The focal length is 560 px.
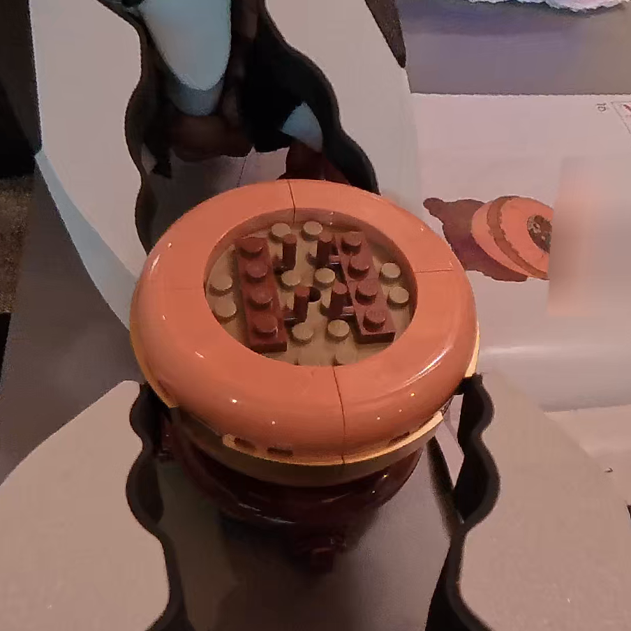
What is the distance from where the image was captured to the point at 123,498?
0.085 m

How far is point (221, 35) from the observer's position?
19.4 centimetres

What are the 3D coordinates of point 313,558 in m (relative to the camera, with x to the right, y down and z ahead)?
(-0.001, 0.070, 0.149)

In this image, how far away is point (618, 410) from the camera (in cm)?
20.2

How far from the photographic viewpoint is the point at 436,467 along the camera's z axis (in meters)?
0.182

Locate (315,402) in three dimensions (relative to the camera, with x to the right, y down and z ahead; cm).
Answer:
(0.0, 1.8, 11.0)

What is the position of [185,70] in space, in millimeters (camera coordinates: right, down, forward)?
(-41, -72, 195)

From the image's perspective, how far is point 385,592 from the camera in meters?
0.153

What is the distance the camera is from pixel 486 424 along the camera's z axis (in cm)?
10.5

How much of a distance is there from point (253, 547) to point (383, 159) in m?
0.117

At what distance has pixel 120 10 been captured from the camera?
176 mm

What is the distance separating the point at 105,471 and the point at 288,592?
86 mm

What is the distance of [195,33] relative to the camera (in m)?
0.191

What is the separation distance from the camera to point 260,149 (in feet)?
0.739
